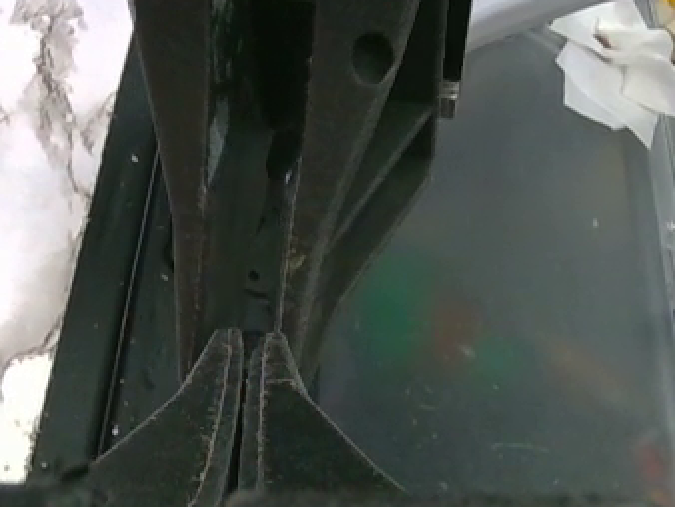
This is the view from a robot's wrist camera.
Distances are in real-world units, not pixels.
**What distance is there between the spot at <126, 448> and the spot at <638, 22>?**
88.7 cm.

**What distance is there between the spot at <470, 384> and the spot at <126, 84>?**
30.6 cm.

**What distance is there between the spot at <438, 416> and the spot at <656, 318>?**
30.5 cm.

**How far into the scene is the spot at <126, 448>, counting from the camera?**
9.0 cm.

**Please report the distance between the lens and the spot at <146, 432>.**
9.5 cm.

